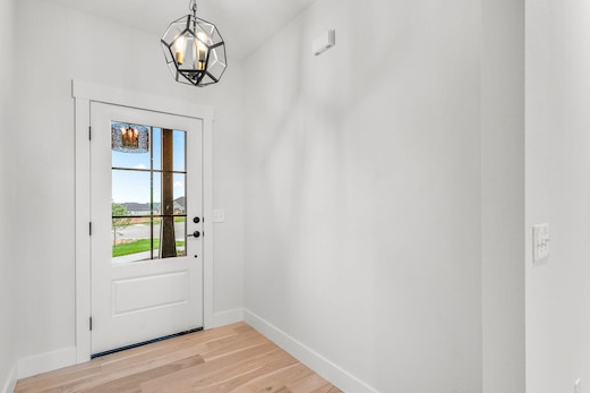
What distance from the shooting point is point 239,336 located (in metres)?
3.03

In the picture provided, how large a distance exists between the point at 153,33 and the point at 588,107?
10.4ft

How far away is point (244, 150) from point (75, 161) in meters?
1.48

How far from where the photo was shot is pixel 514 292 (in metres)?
0.98

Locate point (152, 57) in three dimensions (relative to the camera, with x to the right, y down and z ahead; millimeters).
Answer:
(-1276, -1247, 2927)

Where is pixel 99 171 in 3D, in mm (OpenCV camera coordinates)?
(-1599, -204, 2678)

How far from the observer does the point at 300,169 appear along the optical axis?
103 inches

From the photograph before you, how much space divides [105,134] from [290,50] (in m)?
1.68

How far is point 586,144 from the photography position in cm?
158

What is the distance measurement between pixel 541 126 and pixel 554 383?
0.94 metres

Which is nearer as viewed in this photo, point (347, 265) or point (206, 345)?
point (347, 265)

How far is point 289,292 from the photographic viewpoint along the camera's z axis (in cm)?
276

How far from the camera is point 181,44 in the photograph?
169cm

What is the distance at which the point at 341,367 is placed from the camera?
7.30ft

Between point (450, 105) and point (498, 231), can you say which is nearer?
point (498, 231)

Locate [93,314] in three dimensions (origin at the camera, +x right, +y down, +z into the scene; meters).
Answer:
(-1.62, 0.94, 2.64)

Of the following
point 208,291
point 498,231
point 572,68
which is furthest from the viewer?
point 208,291

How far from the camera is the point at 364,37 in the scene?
205 cm

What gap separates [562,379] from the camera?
1310 millimetres

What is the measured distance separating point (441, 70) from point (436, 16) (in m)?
0.28

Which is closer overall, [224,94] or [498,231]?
[498,231]

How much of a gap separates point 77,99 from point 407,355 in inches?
116

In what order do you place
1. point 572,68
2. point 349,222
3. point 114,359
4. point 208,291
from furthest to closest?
point 208,291 > point 114,359 > point 349,222 > point 572,68
